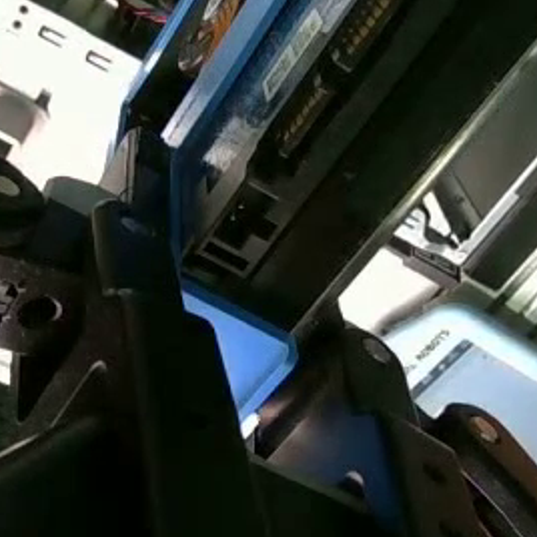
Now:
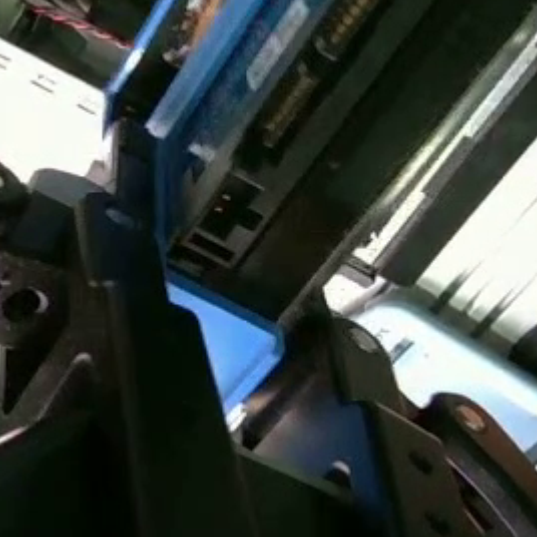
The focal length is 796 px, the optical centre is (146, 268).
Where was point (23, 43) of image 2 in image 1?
[121, 44]
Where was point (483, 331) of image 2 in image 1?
out of view
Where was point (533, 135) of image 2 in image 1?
out of view
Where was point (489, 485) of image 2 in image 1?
on the gripper
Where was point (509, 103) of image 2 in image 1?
out of view
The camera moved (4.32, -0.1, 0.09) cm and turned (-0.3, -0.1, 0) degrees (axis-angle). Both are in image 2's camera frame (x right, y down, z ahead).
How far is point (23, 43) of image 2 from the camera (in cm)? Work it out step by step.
Match in image 1: (121, 44)
Lens distortion: small
Without the rotation = (121, 44) rotated by (0.3, 0.1, 0) degrees = (122, 40)
Disparity in x = 122 - 23 = 99 px
Pixels from centre = 122 - 146 = -24 px
Depth = (focal length × move right - pixels from centre × move ahead) / disparity = (796 × 4.32 - (-24) × 0.09) / 99 = (3438.72 - (-2.16)) / 99 = 3440.88 / 99 = 34.8 cm
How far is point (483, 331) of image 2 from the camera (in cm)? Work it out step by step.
Match in image 1: out of view, so can't triangulate
Estimated depth ≈ 59.3 cm
